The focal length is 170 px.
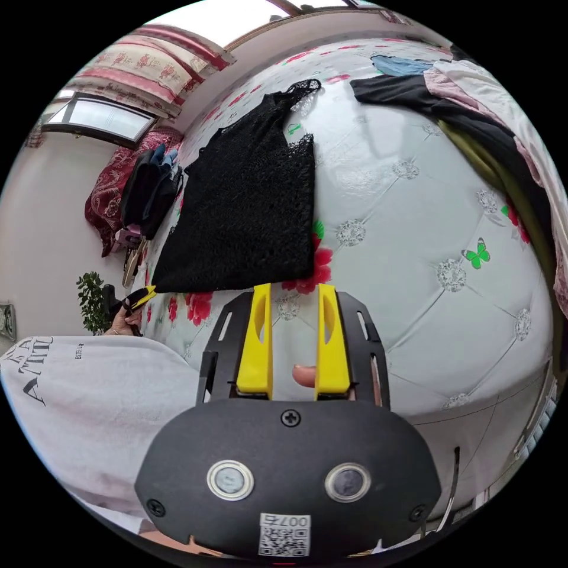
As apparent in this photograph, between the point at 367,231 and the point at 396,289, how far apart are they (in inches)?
2.93

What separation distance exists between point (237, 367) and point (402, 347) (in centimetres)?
15.8

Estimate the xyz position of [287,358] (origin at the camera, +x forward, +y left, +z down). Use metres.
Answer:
(0.214, -0.003, 0.091)

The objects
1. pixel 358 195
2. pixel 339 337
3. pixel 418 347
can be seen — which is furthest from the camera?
pixel 358 195

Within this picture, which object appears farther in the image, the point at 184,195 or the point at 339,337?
the point at 184,195

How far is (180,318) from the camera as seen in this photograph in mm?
410

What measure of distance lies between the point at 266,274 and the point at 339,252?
102 millimetres

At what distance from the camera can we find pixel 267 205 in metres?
0.25

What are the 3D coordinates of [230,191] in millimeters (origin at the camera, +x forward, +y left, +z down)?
(323, 122, -218)

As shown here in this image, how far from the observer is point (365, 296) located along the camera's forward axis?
16.8 centimetres

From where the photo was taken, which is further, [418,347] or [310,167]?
[310,167]

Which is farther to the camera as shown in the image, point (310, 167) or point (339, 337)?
point (310, 167)

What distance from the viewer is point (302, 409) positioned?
0.153 feet

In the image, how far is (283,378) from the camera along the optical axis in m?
0.21

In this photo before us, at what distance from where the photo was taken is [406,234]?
149 mm

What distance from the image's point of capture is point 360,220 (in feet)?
0.59

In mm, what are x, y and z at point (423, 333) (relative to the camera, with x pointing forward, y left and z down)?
(129, -137, 43)

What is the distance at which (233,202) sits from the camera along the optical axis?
309mm

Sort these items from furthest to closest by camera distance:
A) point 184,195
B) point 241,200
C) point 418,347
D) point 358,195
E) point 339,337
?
point 184,195 → point 241,200 → point 358,195 → point 418,347 → point 339,337

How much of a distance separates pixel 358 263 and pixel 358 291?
32 mm

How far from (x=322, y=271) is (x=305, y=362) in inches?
4.55

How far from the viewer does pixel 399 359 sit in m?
0.14

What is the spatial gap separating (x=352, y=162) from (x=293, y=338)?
264 millimetres
